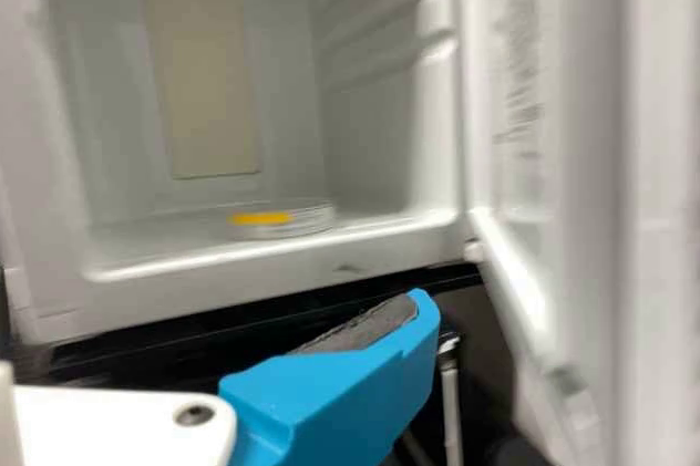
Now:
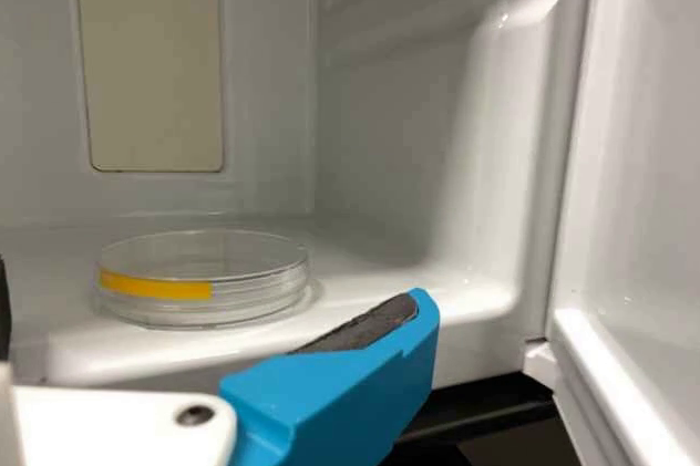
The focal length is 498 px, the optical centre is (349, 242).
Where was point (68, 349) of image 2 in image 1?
[221, 250]
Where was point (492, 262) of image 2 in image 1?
[440, 198]
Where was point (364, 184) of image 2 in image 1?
[361, 168]
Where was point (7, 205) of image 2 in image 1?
[117, 208]
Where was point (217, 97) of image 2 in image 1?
[253, 121]
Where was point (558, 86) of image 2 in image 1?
[460, 93]
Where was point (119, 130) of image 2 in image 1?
[188, 149]
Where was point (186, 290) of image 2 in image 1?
[273, 219]
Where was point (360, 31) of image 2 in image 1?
[348, 66]
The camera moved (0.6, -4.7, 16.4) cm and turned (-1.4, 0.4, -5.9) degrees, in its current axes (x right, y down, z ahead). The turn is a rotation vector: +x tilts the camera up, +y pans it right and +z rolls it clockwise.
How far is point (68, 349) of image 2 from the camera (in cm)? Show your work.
In image 1: (221, 250)
Lens distortion: small
With the camera's turn undone = (221, 250) rotated by (1.4, -0.4, 5.9) degrees = (218, 224)
Parallax in x = 218 - 68 = 150 px
Pixels from centre = 218 - 349 = -131 px
Depth = (focal length * move right - pixels from centre * move ahead) / parallax = (498 * 0.6 - (-131) * 16.4) / 150 = (298.8 - (-2148.4)) / 150 = 2447.2 / 150 = 16.3 cm
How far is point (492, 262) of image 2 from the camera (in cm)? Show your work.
In image 1: (440, 198)
Lens distortion: small
With the camera's turn undone = (440, 198) rotated by (1.4, -0.4, 5.9) degrees = (441, 195)
Parallax in y = 195 - 262 = -67 px
Pixels from centre = 195 - 242 = -47 px
Depth = (focal length * move down - pixels from centre * move ahead) / parallax = (498 * (-4.7) - (-47) * 16.4) / (-67) = (-2340.6 - (-770.8)) / (-67) = -1569.8 / (-67) = 23.4 cm
